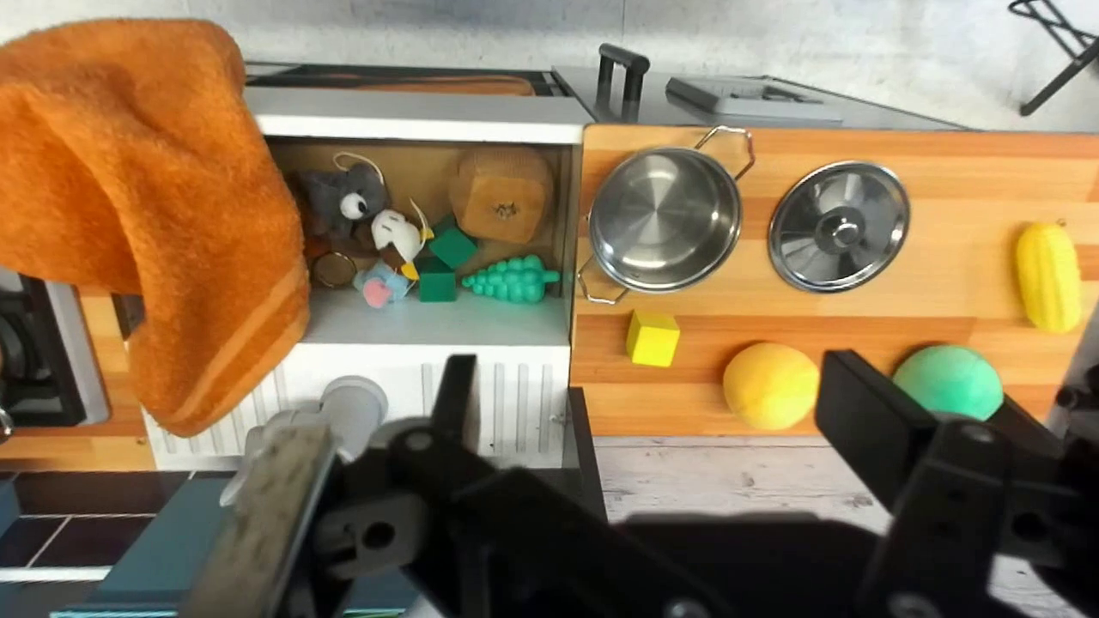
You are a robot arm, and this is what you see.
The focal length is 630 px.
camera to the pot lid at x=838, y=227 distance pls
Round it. around 43 cm
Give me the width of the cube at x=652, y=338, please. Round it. around 4 cm
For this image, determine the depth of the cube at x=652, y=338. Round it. around 44 cm
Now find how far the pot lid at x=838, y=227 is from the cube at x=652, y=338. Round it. around 15 cm
